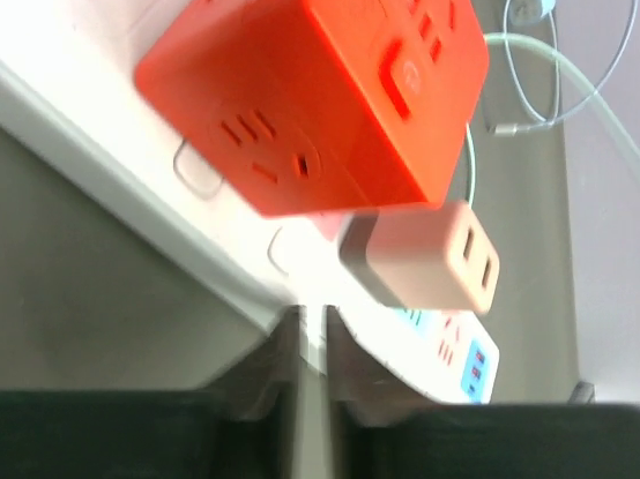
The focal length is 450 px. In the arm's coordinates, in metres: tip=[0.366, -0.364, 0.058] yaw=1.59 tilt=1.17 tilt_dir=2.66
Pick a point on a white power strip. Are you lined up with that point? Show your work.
White power strip: at (42, 54)
Where the gripper would land if it went straight down: (253, 313)
Gap right in the image ≈ -0.081 m
Gap up in the image ≈ 0.061 m
Image right, in the arm's axes = (cos(yaw), sin(yaw)) = (cos(1.59), sin(1.59)) = (-0.019, 1.000)
Image up, in the arm's axes = (-sin(yaw), cos(yaw)) = (-1.000, -0.019)
Move = gap right · image right + gap up · image up = -0.081 · (-0.019, 1.000) + 0.061 · (-1.000, -0.019) = (-0.059, -0.082) m
New position = tip + move = (0.366, -0.364) + (-0.059, -0.082) = (0.307, -0.446) m
Length of the move = √((-0.059)² + (-0.082)²) = 0.101 m
Lined up (within 0.02 m)? 0.101 ≥ 0.02, so no
